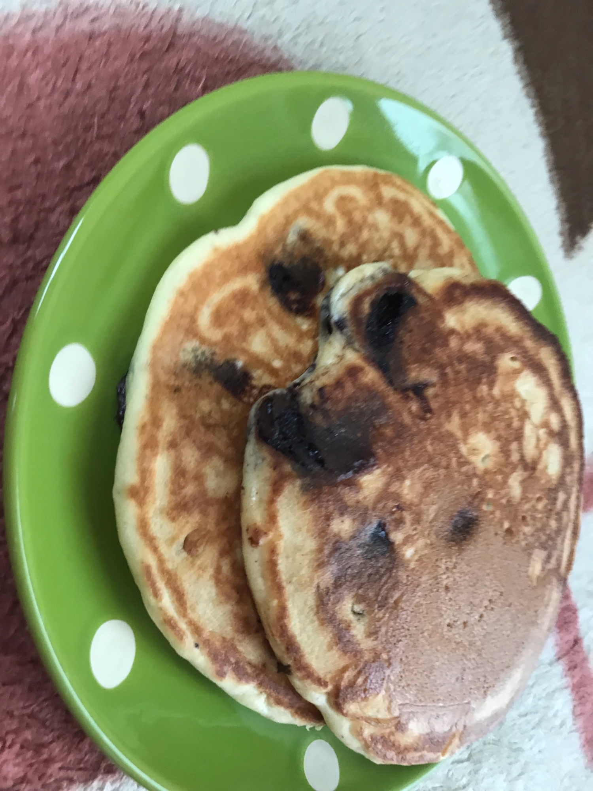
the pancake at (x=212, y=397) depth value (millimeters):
259
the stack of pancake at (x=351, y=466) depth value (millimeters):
251
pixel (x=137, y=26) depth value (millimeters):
276
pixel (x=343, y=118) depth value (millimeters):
288
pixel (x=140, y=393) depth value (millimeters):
249
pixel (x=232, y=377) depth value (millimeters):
261
